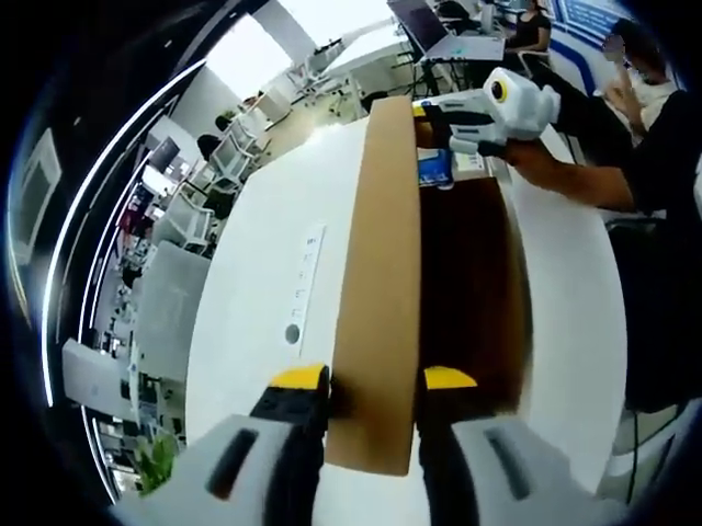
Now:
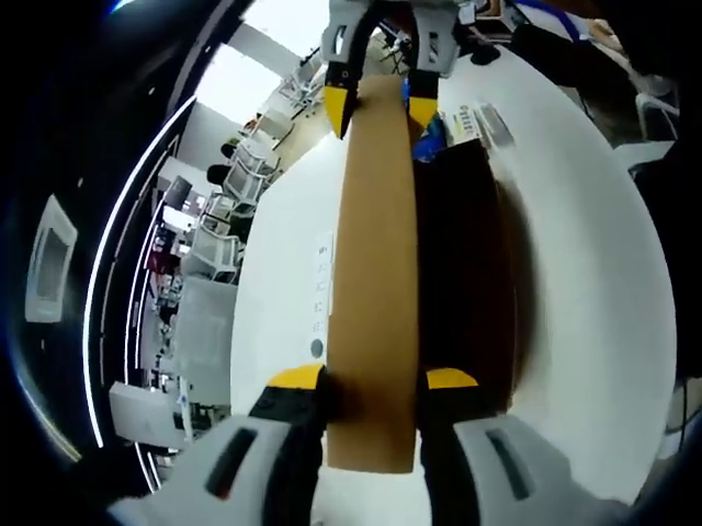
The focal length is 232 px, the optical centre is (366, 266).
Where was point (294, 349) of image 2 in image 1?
[267, 332]
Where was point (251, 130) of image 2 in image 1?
[249, 107]
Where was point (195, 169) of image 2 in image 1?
[187, 134]
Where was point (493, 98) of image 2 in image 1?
hidden
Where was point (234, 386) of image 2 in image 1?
[192, 363]
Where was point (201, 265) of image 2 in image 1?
[173, 233]
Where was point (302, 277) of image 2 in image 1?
[284, 264]
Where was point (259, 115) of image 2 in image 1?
[261, 93]
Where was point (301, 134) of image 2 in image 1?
[297, 121]
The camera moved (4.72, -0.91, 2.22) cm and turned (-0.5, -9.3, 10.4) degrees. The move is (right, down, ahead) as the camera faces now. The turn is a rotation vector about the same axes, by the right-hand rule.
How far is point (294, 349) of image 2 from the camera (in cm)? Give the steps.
Same point in image 1: (267, 332)
Lens distortion: too large to triangulate
Depth ≈ 48.6 cm
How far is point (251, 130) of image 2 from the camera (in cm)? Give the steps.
Same point in image 1: (249, 107)
Lens distortion: too large to triangulate
Depth ≈ 342.6 cm
